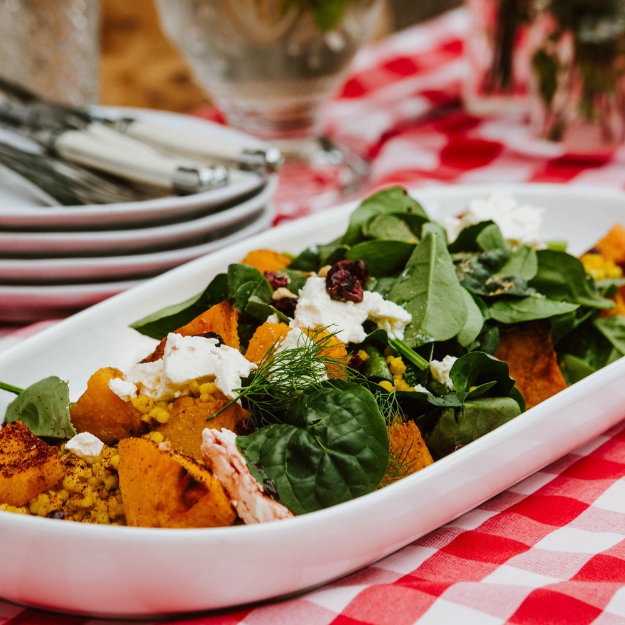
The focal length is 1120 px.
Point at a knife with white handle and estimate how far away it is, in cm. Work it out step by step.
Location: (134, 160)
Edges: (43, 131), (224, 184)
Apparent span = √((224 - 43)² + (184 - 131)²) = 189 px
Actual span ≈ 9.0 cm
Distance = focal length × actual span / apparent span = 1120 × 9.0 / 189 = 53.3 cm
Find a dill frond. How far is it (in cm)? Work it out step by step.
Location: (291, 375)
Edges: (220, 411), (335, 332)
Apparent span = √((335 - 220)² + (411 - 332)²) = 140 px
Actual span ≈ 4.7 cm
Distance = focal length × actual span / apparent span = 1120 × 4.7 / 140 = 37.6 cm
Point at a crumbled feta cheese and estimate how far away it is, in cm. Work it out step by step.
Location: (189, 367)
Edges: (109, 384), (255, 365)
Apparent span = √((255 - 109)² + (384 - 365)²) = 147 px
Actual span ≈ 5.0 cm
Distance = focal length × actual span / apparent span = 1120 × 5.0 / 147 = 38.1 cm
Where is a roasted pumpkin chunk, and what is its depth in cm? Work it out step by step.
Location: (169, 489)
Edges: (119, 463), (233, 522)
Apparent span = √((233 - 119)² + (522 - 463)²) = 128 px
Actual span ≈ 3.9 cm
Distance = focal length × actual span / apparent span = 1120 × 3.9 / 128 = 34.1 cm
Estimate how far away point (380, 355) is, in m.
0.41
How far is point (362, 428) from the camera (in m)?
0.36
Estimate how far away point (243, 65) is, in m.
0.66
